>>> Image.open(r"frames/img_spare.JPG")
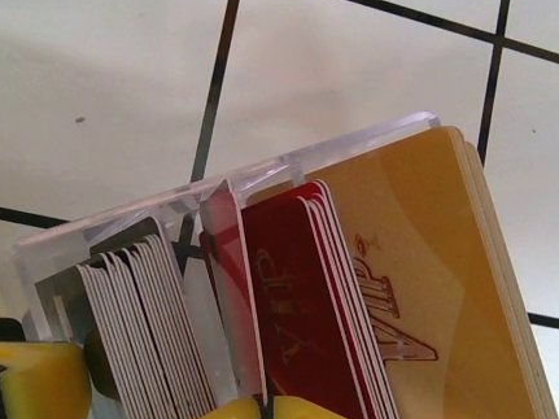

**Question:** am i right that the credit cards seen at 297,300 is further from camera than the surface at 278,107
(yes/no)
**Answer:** no

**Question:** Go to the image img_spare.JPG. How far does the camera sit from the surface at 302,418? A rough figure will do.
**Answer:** 80mm

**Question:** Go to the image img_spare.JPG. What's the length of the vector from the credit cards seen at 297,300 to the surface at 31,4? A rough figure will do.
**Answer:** 130mm

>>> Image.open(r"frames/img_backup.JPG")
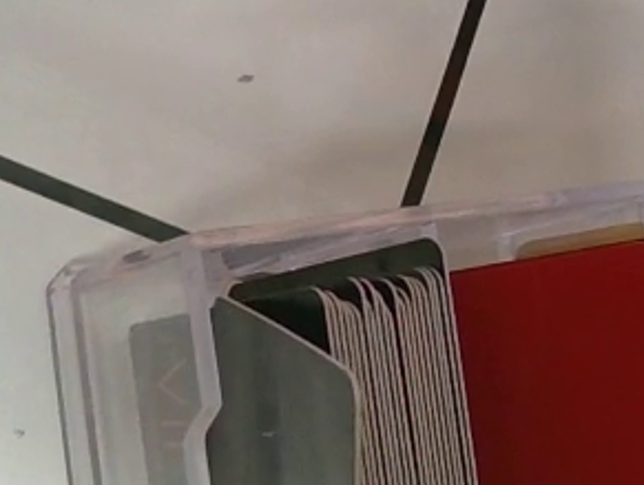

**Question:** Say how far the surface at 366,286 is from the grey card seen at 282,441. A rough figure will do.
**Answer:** 23mm

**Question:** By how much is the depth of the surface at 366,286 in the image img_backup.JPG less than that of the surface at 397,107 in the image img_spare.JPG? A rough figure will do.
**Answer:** 74mm

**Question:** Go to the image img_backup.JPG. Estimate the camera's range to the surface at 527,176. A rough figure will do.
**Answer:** 189mm

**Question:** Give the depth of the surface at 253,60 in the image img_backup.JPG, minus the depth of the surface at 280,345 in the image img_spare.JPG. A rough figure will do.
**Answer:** 61mm

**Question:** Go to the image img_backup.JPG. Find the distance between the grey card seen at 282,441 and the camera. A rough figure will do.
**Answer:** 110mm

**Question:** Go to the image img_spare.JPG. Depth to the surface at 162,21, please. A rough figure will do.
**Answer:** 172mm

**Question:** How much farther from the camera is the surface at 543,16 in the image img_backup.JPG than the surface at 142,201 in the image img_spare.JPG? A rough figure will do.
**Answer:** 37mm

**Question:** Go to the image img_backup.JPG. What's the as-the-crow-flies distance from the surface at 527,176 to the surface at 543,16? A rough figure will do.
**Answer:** 36mm

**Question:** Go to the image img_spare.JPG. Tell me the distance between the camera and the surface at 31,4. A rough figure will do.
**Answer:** 163mm

